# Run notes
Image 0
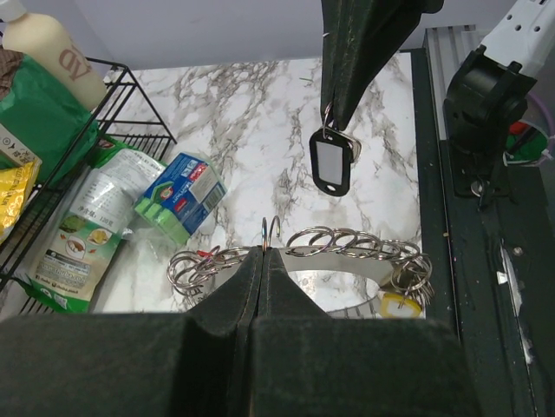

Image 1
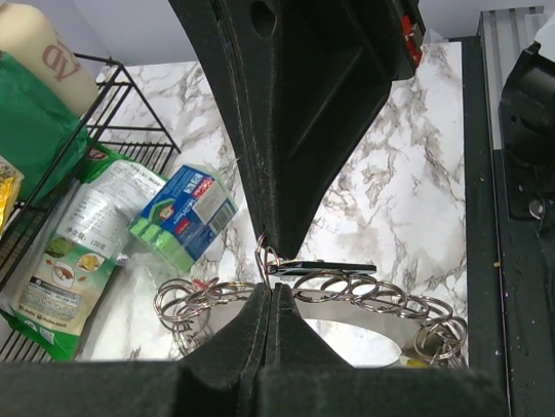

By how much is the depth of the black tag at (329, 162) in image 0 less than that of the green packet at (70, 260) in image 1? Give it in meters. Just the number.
0.289
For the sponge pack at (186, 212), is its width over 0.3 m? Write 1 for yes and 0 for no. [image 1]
0
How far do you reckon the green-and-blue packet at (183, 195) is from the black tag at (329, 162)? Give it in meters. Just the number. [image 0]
0.344
